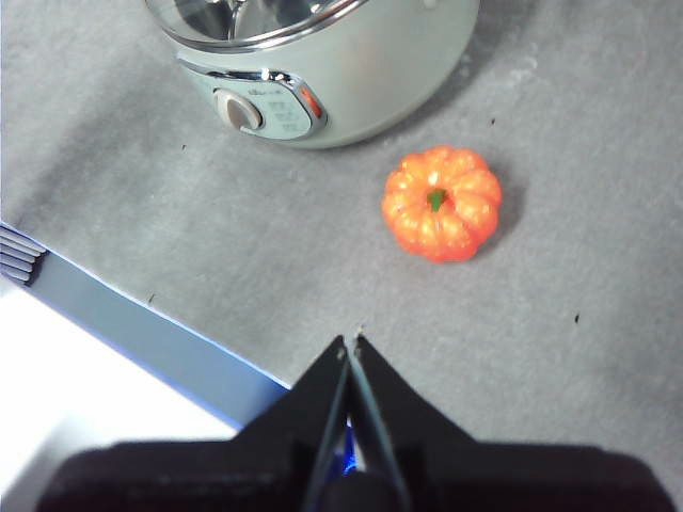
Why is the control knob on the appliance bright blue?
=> The control knob is not bright blue; it is a pale, greyish colour.
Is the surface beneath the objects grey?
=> Yes, the surface is grey.
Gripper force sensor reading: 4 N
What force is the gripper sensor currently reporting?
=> 4 N
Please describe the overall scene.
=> A small orange pumpkin with a green stem rests on a grey surface, near a pale green electric pot with a clear lid and a control knob. The dark jaws of a gripper extend into view from the bottom, and a blue-grey edge and a bright white area appear at the lower left.
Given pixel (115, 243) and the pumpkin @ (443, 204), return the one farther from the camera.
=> pixel (115, 243)
